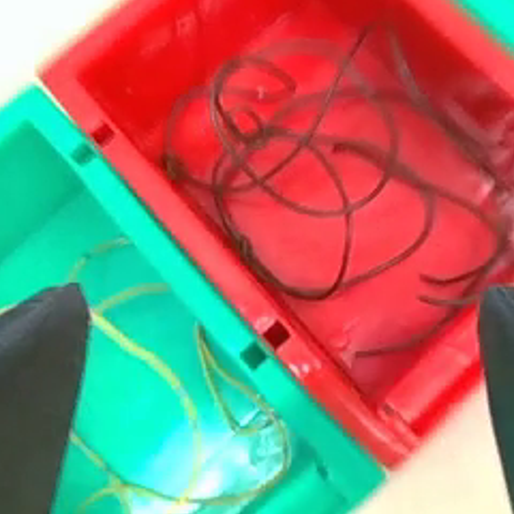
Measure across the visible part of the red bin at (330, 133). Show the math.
True size: about 12.2 cm
Opposite edges: (208, 277), (478, 23)
Apparent size = sqrt((478 - 208)^2 + (277 - 23)^2) = 371 px
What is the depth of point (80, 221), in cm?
35.4
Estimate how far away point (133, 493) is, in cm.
32.6
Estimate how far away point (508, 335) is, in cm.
13.1
